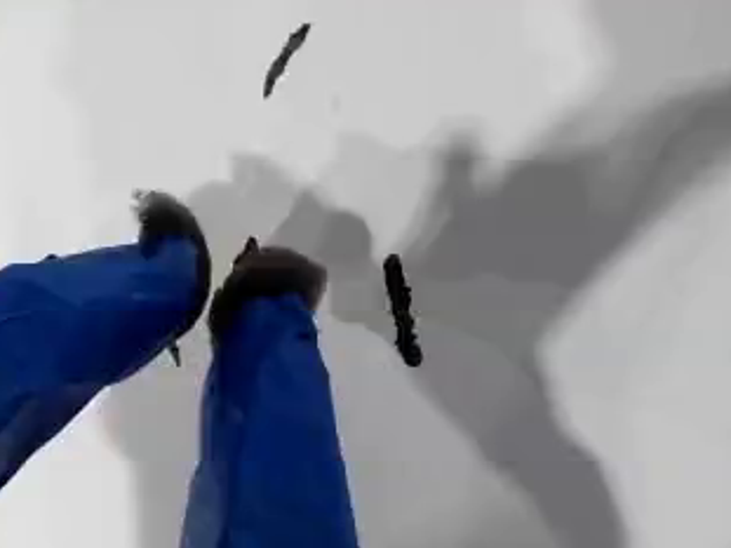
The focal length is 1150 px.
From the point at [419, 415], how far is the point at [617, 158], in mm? 47
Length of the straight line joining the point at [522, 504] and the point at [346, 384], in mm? 32
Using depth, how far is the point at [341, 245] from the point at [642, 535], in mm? 61
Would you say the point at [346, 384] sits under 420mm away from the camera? yep
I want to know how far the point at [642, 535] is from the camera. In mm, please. 169
